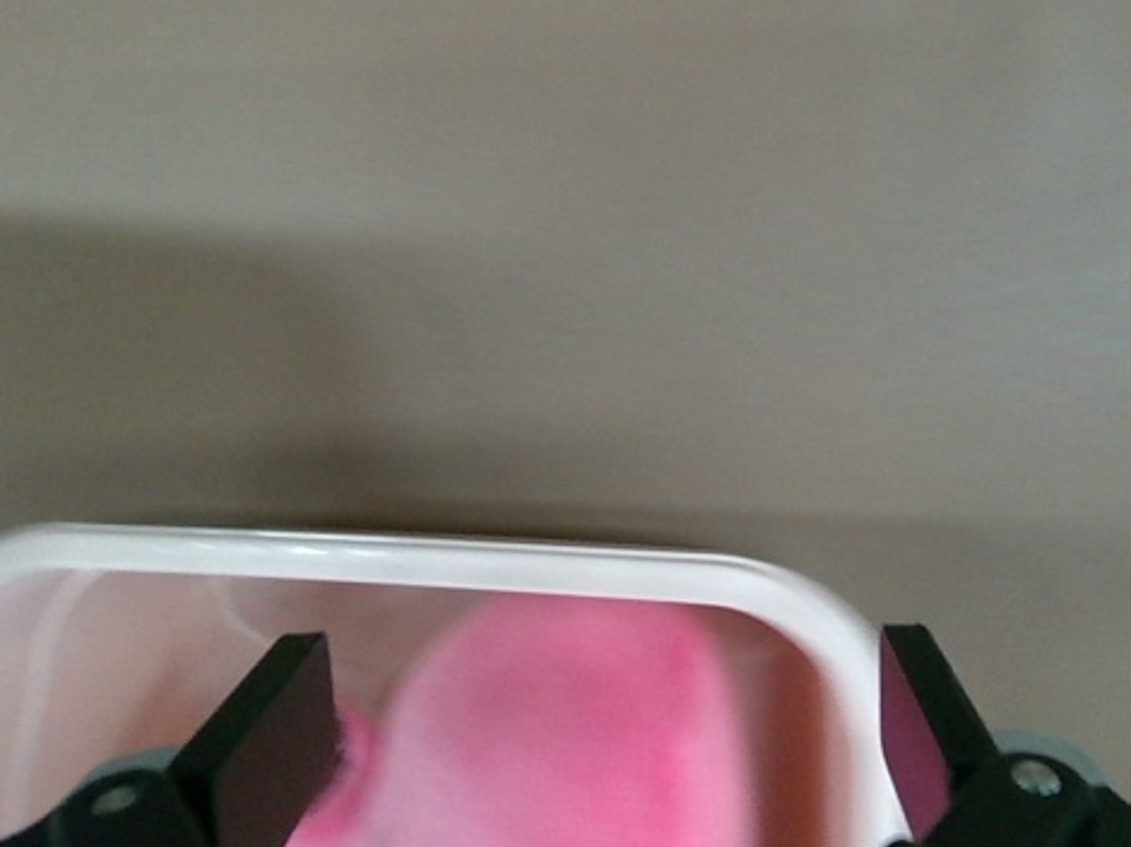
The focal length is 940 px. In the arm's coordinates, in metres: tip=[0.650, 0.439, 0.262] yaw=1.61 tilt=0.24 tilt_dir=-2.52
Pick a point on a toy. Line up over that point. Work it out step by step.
Toy: pixel (578, 739)
Spot straight below the gripper: (719, 485)
Error right in the image ≈ -0.038 m
Error up in the image ≈ -0.070 m
Image right, in the arm's axes = (cos(yaw), sin(yaw)) = (cos(1.61), sin(1.61)) = (-0.039, 0.999)
Image up, in the arm's axes = (-sin(yaw), cos(yaw)) = (-0.999, -0.039)
Move = error right · image right + error up · image up = -0.038 · (-0.039, 0.999) + (-0.070) · (-0.999, -0.039) = (0.071, -0.035) m
Target = tip + move = (0.650, 0.439) + (0.071, -0.035) = (0.721, 0.404) m
Distance to move = √(0.071² + (-0.035)²) = 0.079 m
Lined up already (within 0.02 m)? 0.079 ≥ 0.02, so no
